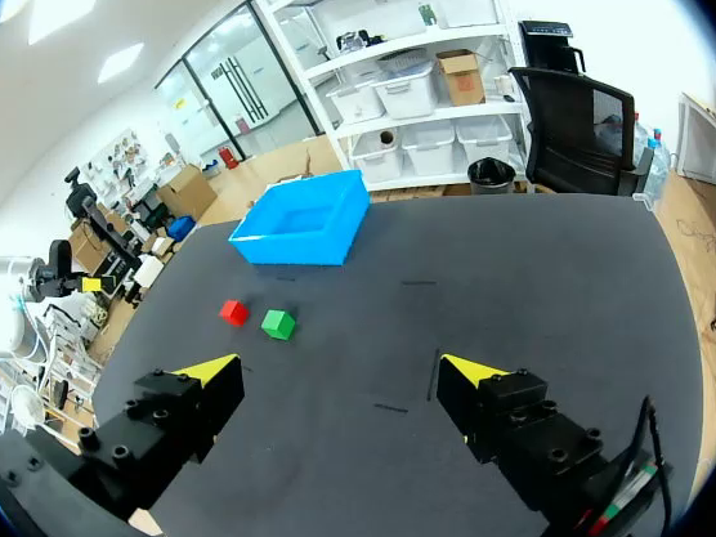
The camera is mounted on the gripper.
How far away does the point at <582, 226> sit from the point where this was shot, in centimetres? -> 28.6 centimetres
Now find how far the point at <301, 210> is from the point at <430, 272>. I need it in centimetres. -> 33.7 centimetres
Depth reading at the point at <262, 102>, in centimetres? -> 312.9 centimetres
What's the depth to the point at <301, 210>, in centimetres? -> 57.1 centimetres
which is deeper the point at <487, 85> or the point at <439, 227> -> the point at <487, 85>
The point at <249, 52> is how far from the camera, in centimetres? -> 255.3 centimetres
